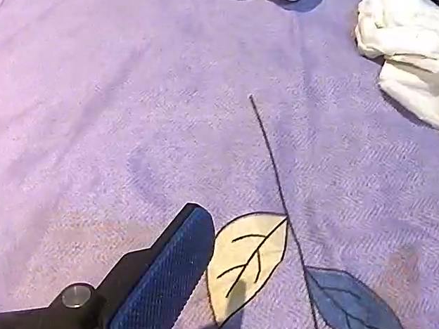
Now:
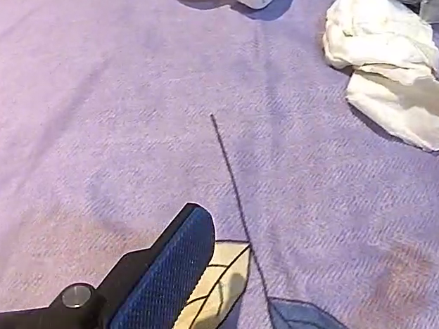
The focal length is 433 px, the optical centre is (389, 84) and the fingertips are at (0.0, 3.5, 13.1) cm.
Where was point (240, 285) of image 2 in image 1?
[277, 254]
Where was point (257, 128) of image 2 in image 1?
[294, 110]
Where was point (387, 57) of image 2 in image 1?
[416, 49]
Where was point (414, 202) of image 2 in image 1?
out of view
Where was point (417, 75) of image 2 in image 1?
out of view
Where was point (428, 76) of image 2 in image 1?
out of view
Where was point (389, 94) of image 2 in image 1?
[419, 82]
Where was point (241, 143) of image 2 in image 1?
[279, 123]
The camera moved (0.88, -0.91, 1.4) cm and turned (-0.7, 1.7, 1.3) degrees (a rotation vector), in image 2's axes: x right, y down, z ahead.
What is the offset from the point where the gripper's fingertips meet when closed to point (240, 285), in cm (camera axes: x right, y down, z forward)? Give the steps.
Match in image 1: (277, 254)
Lens distortion: too large to triangulate
Estimated depth ~ 14.3 cm
Right of the camera ~ -5.6 cm
Down from the camera ~ 7.5 cm
Offset = (right, down, depth) - fingertips = (-5.6, 7.5, 14.3) - (0.0, 3.5, 13.1) = (-5.6, 4.0, 1.2) cm
Is that point where the fingertips would close? no
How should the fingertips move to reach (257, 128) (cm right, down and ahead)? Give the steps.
Match in image 1: (294, 110)
Lens distortion: too large to triangulate
Estimated depth ~ 19.4 cm
Right of the camera ~ -6.1 cm
Down from the camera ~ 2.1 cm
Offset = (right, down, depth) - fingertips = (-6.1, 2.1, 19.4) - (0.0, 3.5, 13.1) = (-6.1, -1.4, 6.3) cm
Is that point where the fingertips would close? no
